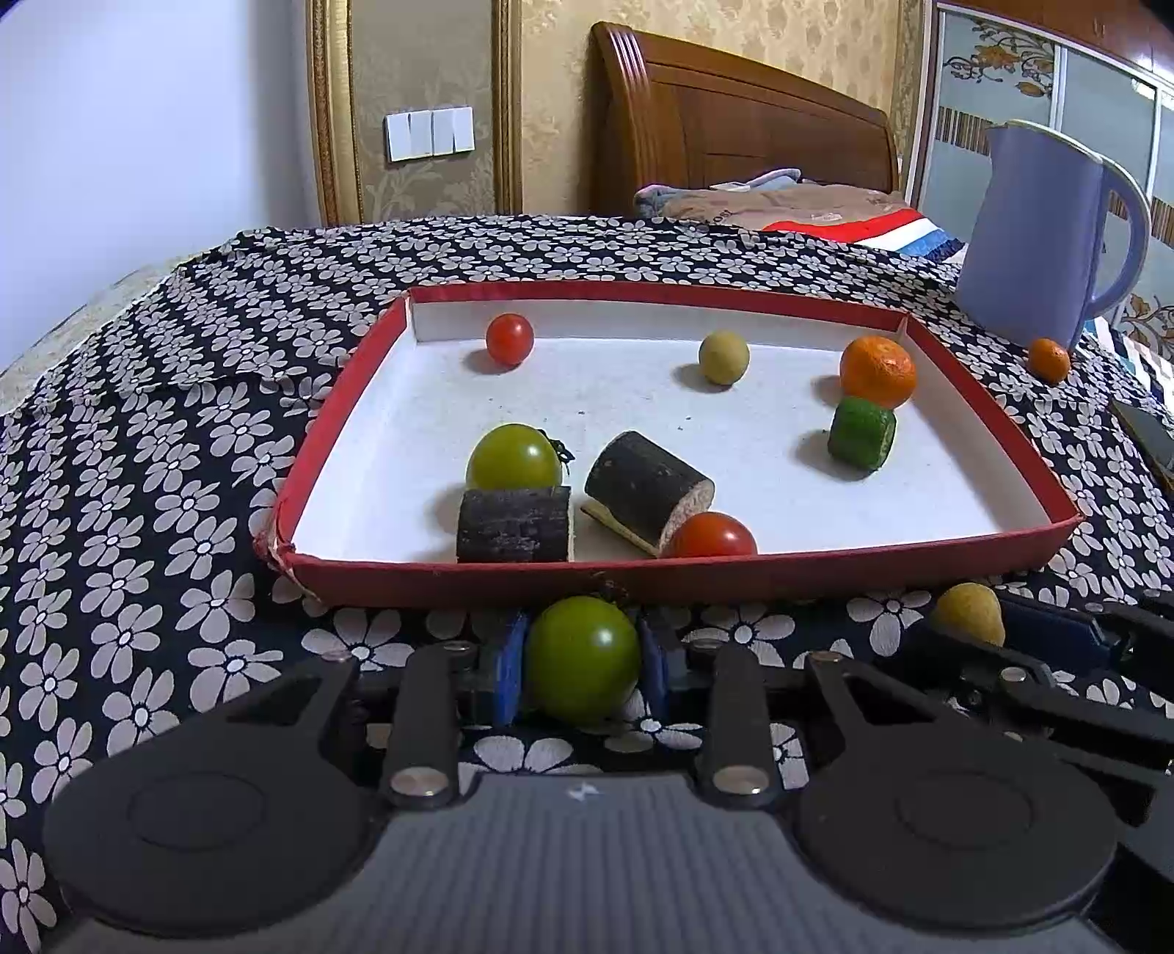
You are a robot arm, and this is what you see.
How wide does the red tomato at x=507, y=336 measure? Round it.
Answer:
roughly 0.03 m
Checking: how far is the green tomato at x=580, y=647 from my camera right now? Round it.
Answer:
roughly 0.13 m
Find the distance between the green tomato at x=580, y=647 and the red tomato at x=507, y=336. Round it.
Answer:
roughly 0.19 m
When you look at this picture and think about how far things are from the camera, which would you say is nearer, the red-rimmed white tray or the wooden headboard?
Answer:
the red-rimmed white tray
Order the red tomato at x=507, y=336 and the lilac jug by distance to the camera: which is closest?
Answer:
the red tomato
